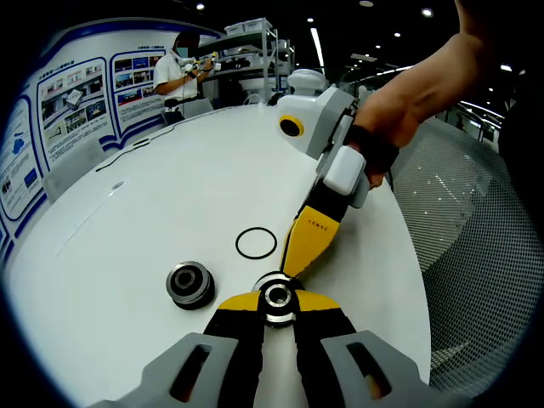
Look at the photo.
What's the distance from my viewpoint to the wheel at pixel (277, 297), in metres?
Around 0.124 m.
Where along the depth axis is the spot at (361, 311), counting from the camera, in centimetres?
Its depth is about 11.8 cm.
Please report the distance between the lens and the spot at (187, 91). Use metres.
About 1.140 m.
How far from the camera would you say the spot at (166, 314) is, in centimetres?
Around 11.5 cm.
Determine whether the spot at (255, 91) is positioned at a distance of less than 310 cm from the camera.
Yes.
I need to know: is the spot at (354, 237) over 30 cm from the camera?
No.
